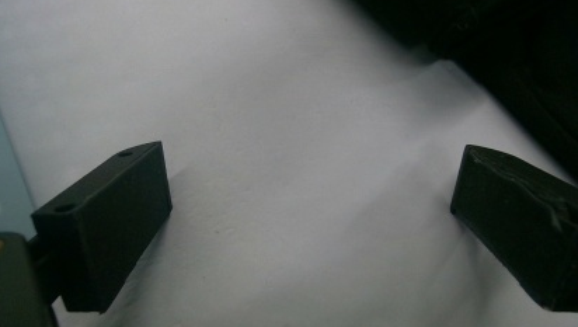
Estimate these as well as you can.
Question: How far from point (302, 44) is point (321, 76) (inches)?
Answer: 0.7 inches

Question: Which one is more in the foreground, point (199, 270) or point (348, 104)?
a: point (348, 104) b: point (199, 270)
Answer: b

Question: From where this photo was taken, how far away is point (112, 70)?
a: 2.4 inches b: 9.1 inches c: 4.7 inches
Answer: c

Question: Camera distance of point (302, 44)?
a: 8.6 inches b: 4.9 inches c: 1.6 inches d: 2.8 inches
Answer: b

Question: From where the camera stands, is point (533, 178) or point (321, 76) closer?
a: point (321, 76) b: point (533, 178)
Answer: b

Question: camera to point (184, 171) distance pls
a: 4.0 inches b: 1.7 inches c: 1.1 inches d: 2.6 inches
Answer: a

